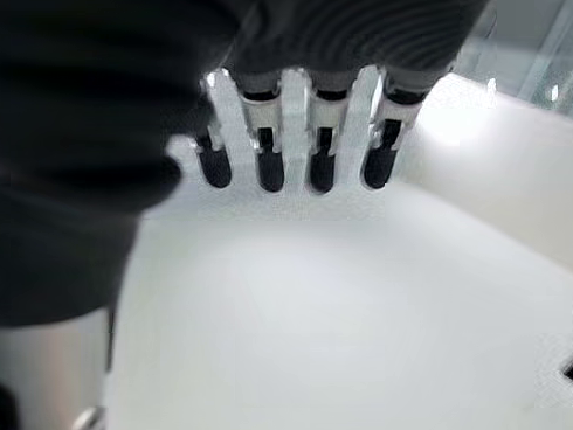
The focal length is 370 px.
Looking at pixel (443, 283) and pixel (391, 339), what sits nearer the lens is pixel (391, 339).
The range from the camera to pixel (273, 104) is 6.0 in.
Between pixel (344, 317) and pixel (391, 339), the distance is 5.7 in.
